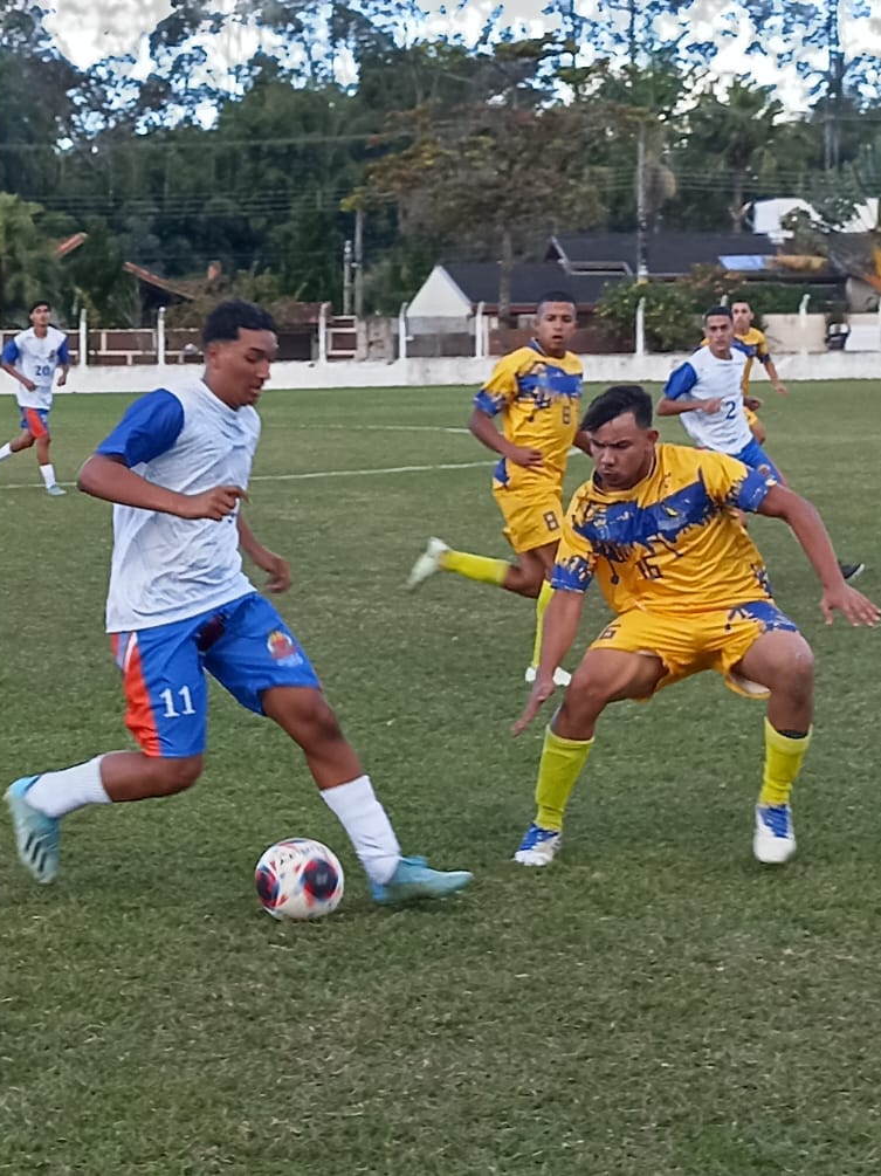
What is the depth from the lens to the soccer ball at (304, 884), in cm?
523.0
